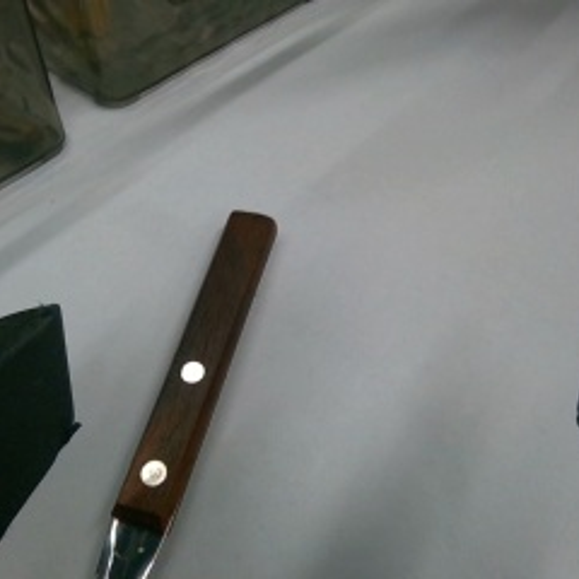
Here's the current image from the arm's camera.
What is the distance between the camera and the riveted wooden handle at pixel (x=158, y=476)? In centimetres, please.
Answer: around 12.0 cm
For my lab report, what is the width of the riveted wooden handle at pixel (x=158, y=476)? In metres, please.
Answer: around 0.014 m
